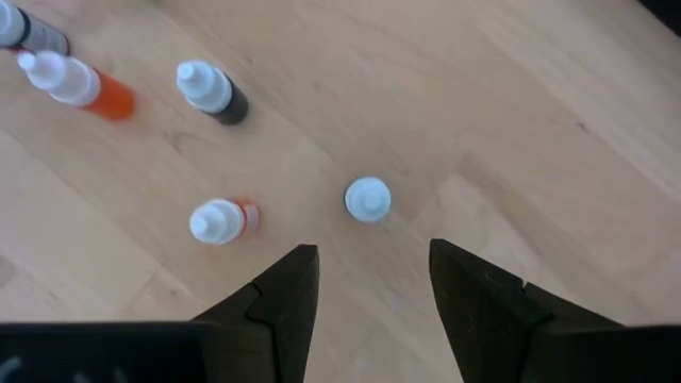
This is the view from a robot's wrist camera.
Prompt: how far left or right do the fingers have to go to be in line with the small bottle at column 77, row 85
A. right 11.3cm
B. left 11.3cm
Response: B. left 11.3cm

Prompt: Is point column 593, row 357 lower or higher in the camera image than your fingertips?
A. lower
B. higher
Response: A. lower

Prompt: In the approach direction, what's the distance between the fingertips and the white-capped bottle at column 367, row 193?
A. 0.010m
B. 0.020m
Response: B. 0.020m

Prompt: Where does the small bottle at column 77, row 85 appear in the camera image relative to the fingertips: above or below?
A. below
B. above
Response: B. above

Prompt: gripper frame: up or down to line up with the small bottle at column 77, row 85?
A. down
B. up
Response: B. up

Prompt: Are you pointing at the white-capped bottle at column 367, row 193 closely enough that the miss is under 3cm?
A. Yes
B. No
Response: A. Yes

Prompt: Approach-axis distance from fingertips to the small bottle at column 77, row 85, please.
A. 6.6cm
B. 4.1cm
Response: B. 4.1cm

